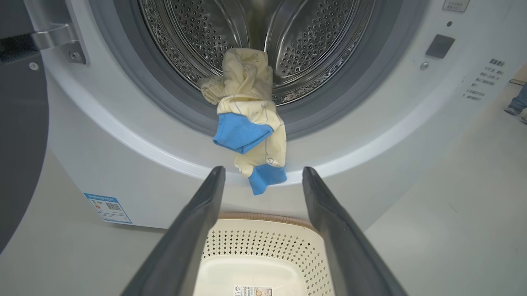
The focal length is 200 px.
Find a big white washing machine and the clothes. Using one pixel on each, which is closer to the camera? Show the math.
Big white washing machine: at (383, 123), depth ≈ 25.5 cm
Clothes: at (251, 123), depth ≈ 22.7 cm
Depths: 22.7 < 25.5
Closer: clothes
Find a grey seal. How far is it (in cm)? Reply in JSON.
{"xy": [164, 94], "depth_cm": 23.9}
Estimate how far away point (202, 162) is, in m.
0.296
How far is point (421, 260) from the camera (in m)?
0.500
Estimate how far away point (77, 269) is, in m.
0.373
